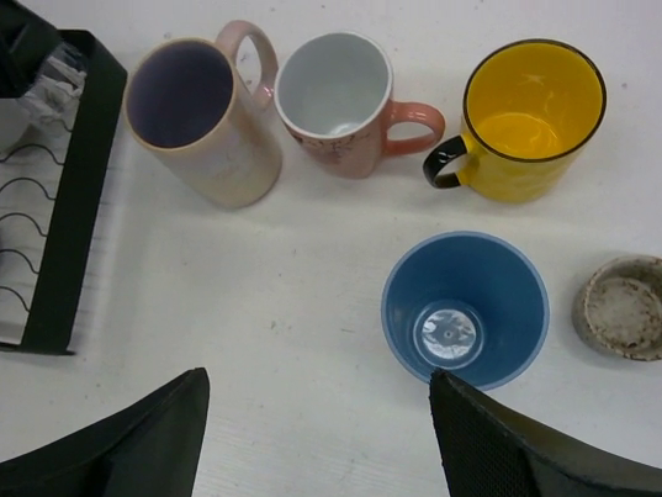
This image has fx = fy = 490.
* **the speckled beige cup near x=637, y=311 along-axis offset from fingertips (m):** 0.139
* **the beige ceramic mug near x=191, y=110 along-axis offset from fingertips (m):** 0.254
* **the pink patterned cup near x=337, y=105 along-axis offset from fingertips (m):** 0.291
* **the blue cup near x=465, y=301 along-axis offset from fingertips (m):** 0.155
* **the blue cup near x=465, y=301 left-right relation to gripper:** right
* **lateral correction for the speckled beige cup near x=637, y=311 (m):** right by 0.234
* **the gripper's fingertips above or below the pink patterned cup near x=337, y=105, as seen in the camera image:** below
